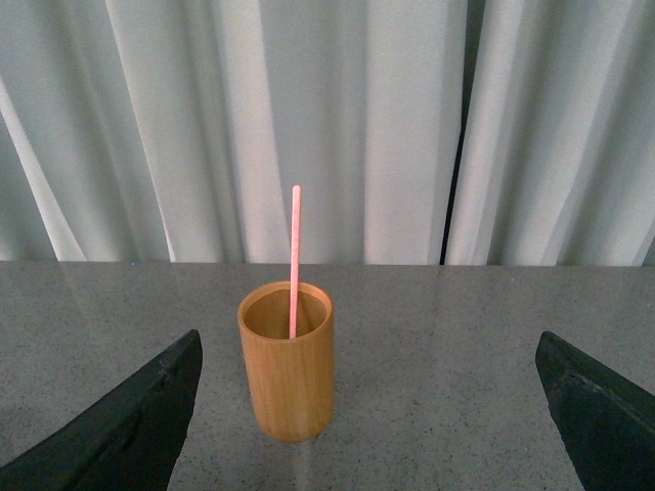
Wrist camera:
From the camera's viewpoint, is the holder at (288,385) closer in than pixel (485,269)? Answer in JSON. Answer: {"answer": true}
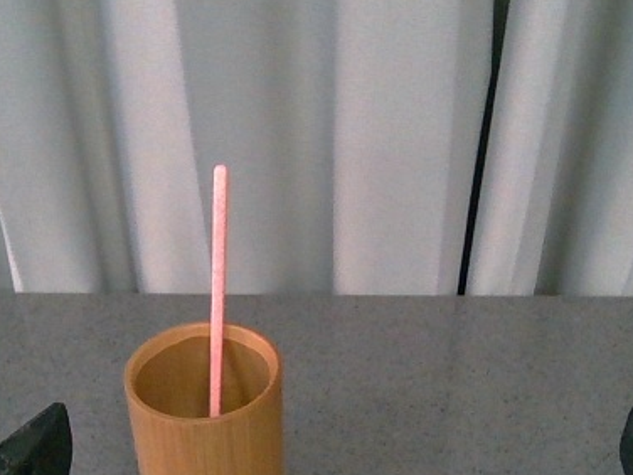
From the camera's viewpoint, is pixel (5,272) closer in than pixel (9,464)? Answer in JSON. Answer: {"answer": false}
